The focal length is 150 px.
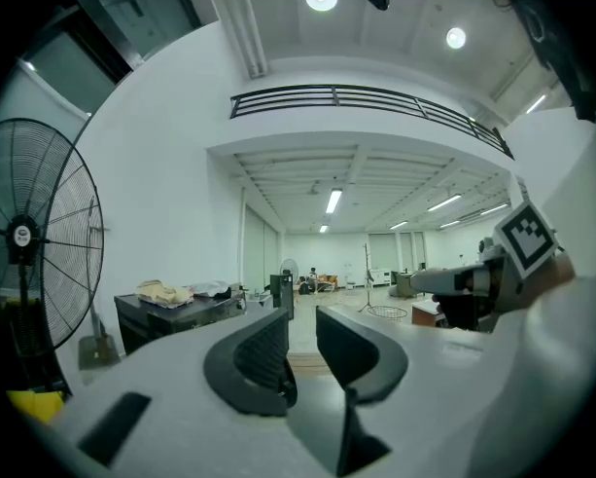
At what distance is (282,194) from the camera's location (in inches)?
128.83

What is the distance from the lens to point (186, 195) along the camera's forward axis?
1.201 m

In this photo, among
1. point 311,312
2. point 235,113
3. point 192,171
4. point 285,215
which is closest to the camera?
point 192,171

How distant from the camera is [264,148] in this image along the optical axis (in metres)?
1.565

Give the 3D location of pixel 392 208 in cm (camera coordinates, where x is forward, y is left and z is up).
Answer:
(409.8, -294.8, 94.1)

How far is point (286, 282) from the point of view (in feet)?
10.287

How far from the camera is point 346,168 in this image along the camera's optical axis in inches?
91.66

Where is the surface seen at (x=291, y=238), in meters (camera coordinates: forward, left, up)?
(5.348, 0.247, 0.036)

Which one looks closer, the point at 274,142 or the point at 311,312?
the point at 274,142

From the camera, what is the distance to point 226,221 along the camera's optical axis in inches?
78.10

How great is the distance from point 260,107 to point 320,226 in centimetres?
399.1

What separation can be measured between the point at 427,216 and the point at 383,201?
255.4 cm

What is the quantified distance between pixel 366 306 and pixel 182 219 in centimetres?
391.9

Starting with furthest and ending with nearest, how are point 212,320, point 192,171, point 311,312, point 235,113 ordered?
point 311,312, point 235,113, point 192,171, point 212,320

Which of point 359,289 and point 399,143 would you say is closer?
point 399,143

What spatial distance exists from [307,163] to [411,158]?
172.6 cm

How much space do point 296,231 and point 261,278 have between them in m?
2.255

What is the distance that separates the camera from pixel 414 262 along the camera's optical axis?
481.9 cm

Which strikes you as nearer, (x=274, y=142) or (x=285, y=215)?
(x=274, y=142)

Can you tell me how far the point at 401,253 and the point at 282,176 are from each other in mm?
5155

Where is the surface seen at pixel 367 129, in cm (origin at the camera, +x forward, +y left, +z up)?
(127.7, -74.1, 116.8)

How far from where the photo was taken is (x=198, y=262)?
4.579ft

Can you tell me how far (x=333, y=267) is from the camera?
507.5 centimetres
